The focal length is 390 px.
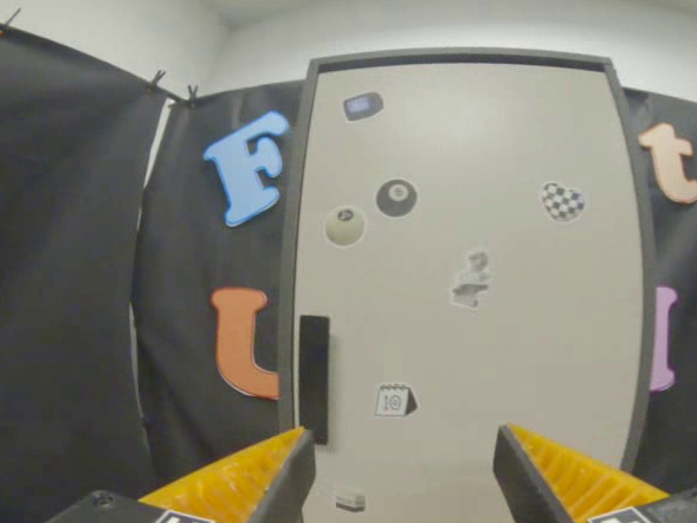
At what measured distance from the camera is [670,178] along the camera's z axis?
0.758 meters

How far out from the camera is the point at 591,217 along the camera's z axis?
32.8 cm

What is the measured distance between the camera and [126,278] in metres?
1.045

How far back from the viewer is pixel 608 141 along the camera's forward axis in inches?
13.01

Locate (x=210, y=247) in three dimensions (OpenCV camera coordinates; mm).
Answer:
(-393, -49, 1051)

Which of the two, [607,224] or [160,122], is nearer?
[607,224]

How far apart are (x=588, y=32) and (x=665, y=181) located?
0.829m

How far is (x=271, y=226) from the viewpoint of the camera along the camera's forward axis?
1.022m

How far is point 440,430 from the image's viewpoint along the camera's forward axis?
341 mm

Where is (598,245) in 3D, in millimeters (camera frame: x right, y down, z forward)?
(241, -23, 322)

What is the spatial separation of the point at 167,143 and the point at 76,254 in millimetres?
512

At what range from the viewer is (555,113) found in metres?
0.354

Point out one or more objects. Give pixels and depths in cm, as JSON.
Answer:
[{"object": "cabinet door", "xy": [466, 325], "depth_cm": 35.2}]

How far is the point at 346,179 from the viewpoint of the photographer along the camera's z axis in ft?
1.365

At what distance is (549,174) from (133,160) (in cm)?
118.7

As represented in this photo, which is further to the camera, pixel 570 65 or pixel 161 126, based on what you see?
pixel 161 126

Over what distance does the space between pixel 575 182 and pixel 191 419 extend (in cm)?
106.9
